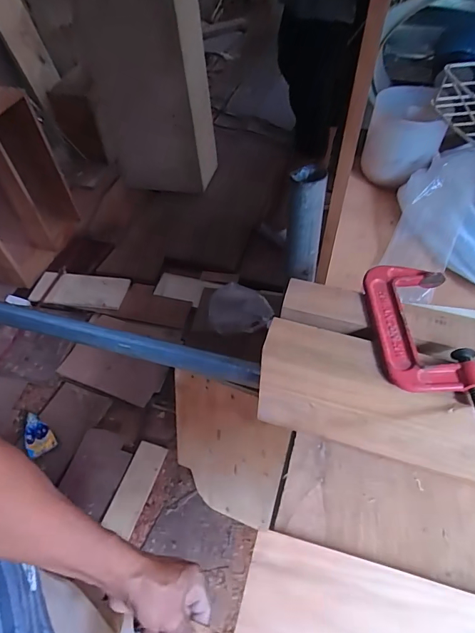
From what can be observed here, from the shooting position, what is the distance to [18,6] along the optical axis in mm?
1928

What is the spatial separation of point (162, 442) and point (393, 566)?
93.3 centimetres

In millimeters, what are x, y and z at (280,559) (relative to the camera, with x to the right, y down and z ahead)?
(51, 286, 475)

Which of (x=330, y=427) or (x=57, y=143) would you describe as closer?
(x=330, y=427)

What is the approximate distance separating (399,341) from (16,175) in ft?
5.666

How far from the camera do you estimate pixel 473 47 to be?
78.7 centimetres

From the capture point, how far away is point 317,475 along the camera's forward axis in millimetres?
554

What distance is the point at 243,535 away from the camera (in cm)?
112.5

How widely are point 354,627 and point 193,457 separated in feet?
2.417

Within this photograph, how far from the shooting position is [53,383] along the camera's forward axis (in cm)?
146.3

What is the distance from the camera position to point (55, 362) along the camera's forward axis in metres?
1.488

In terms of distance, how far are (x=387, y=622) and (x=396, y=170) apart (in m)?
0.745

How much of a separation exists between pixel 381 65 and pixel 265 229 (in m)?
1.008

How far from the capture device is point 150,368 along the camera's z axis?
1.434 meters

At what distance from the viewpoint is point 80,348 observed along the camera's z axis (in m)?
1.479

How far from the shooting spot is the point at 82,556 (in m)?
0.384

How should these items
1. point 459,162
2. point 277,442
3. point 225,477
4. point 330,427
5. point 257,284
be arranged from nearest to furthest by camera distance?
point 330,427 → point 459,162 → point 277,442 → point 225,477 → point 257,284

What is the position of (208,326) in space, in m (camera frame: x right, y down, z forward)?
(-0.110, 0.037, 1.541)

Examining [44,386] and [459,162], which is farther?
[44,386]

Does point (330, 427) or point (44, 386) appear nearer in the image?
point (330, 427)

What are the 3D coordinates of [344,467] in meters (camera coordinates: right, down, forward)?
(0.148, 0.208, 0.558)

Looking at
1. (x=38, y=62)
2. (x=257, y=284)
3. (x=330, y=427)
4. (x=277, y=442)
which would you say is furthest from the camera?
(x=38, y=62)

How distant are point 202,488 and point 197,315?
640mm
